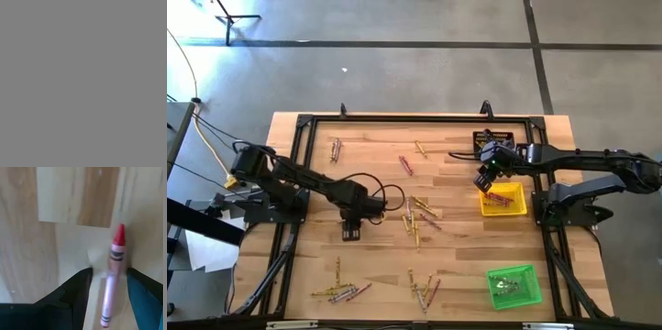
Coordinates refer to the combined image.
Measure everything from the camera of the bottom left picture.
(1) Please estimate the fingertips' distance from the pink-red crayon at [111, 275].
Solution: 0.8 centimetres.
